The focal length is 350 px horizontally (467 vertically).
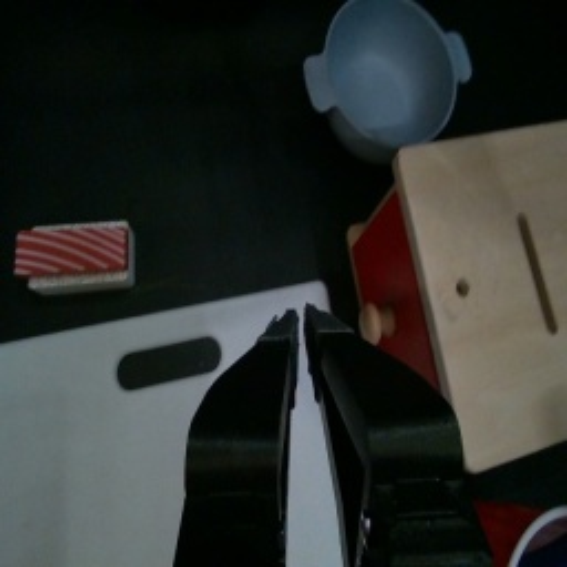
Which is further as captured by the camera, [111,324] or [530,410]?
[111,324]

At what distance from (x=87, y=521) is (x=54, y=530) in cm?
2.1

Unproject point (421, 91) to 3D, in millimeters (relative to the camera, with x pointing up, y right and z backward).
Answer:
(145, 140, -353)

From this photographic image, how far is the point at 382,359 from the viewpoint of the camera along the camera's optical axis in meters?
0.095

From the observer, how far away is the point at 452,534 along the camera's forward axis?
0.064 meters

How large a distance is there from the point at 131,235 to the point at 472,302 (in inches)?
10.03

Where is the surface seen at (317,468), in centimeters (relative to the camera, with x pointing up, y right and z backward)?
(-11.4, 2.6, -28.2)

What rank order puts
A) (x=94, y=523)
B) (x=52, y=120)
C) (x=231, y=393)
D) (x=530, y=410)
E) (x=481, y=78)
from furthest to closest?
1. (x=481, y=78)
2. (x=52, y=120)
3. (x=94, y=523)
4. (x=530, y=410)
5. (x=231, y=393)

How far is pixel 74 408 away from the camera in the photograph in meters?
0.261

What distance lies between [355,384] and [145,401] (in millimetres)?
230

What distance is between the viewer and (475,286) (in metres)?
0.211

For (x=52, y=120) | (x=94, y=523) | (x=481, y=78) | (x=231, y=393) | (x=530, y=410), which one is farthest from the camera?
(x=481, y=78)

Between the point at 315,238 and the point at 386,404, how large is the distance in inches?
10.09

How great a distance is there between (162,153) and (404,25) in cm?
25.9

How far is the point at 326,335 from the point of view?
11.5cm

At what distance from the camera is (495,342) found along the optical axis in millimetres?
206

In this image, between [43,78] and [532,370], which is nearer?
[532,370]

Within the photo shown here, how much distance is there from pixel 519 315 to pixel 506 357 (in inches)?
0.93

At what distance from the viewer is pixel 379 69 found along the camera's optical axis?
369mm

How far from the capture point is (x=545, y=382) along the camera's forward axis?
20.6 cm

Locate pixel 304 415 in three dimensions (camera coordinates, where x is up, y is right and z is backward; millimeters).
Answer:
(-83, 16, -289)

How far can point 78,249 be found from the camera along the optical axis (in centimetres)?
26.2

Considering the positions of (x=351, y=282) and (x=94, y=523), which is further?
(x=351, y=282)
